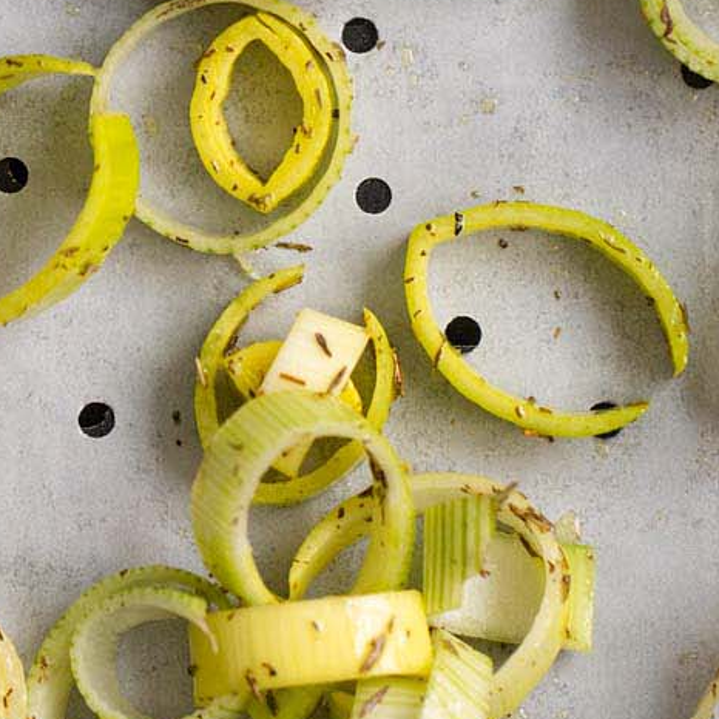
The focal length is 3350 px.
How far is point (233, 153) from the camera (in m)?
0.385
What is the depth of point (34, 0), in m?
0.388
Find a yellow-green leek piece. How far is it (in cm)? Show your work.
Location: (551, 229)
Opposite edges: (406, 246), (678, 374)
Apparent size = √((678 - 406)² + (374 - 246)²) = 301 px
Real size ≈ 3.4 cm
Distance from the camera = focal length · real size / apparent size = 3350 · 3.4 / 301 = 37.8 cm
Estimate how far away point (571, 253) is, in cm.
38.8
